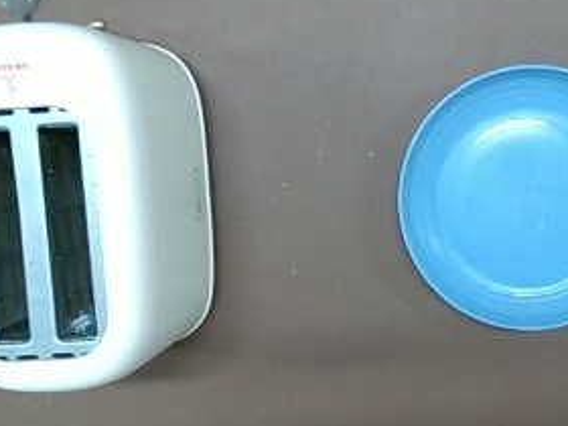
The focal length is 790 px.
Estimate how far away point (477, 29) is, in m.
0.60
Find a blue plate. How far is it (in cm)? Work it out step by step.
Pixel: (530, 191)
Edges: (532, 65), (532, 329)
Size in pixels = 329 − 65 = 264 px
Physical size ≈ 19.9 cm
Distance from the camera = focal length × physical size / size in pixels = 790 × 19.9 / 264 = 59.5 cm
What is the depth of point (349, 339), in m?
0.63
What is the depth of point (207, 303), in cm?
61.1
